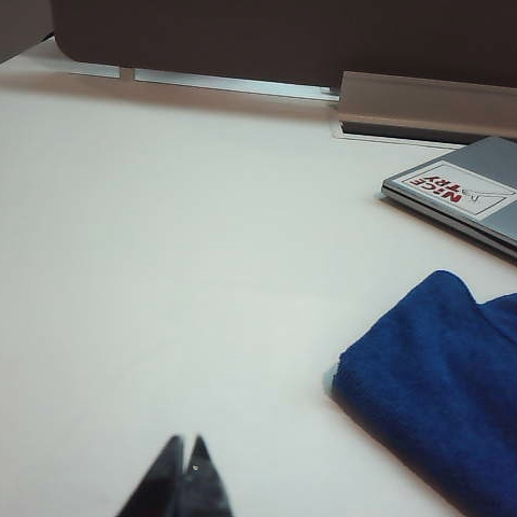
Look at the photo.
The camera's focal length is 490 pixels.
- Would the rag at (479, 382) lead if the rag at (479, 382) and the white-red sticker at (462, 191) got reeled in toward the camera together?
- Yes
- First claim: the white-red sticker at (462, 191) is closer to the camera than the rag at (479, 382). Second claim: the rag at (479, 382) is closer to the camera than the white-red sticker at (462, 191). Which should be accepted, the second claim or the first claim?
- The second claim
